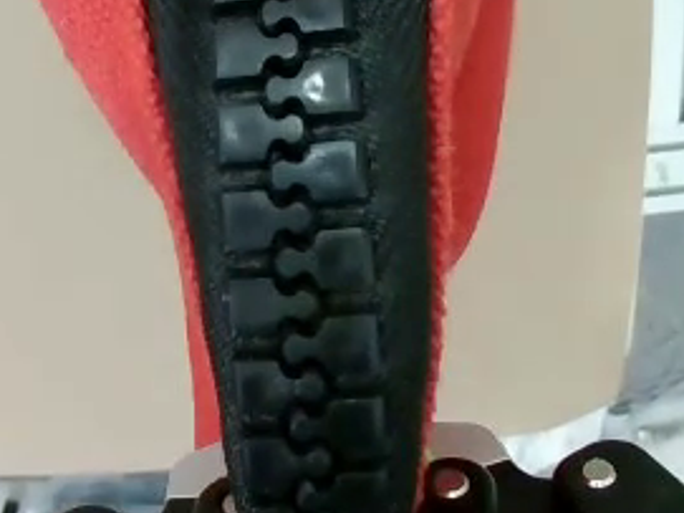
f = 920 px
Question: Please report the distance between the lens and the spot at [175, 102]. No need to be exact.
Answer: 3 inches

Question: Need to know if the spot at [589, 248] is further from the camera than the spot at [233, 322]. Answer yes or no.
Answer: yes

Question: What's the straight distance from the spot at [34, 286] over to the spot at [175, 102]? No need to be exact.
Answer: 13 inches

